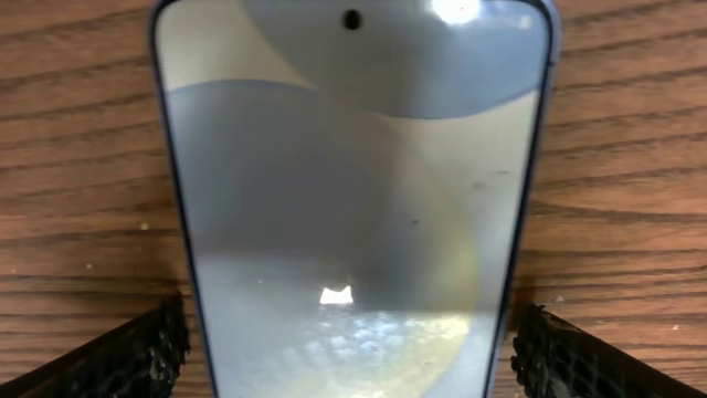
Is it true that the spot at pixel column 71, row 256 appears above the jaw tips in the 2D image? yes
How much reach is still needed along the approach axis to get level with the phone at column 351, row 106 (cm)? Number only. 0.7
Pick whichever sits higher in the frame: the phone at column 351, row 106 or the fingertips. the phone at column 351, row 106
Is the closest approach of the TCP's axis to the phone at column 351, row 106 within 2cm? no
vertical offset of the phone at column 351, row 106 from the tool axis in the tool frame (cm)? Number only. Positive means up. 5.6
